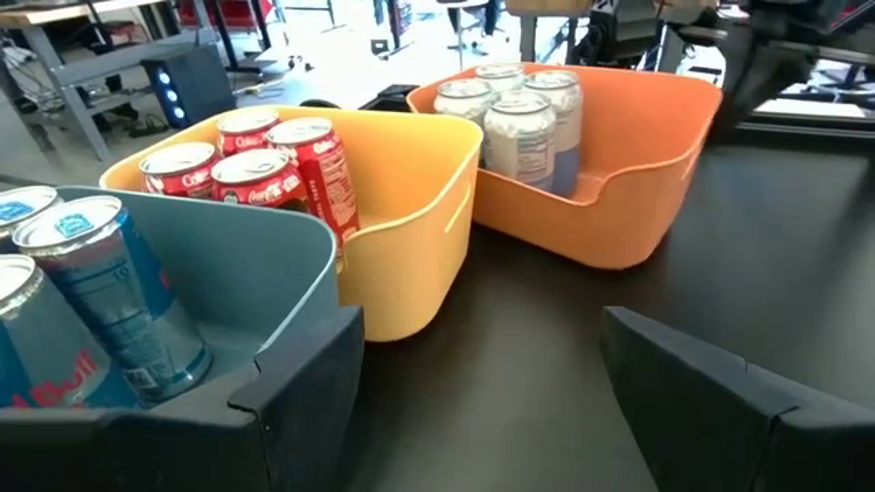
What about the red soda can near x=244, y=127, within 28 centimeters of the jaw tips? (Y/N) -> N
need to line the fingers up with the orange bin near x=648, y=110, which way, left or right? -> right
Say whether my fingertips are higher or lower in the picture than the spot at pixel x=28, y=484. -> higher
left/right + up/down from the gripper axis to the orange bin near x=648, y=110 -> right 0.198 meters, up 0.037 meters
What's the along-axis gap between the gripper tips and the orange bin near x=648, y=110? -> 0.373 meters
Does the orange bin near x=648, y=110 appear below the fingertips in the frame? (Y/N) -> N
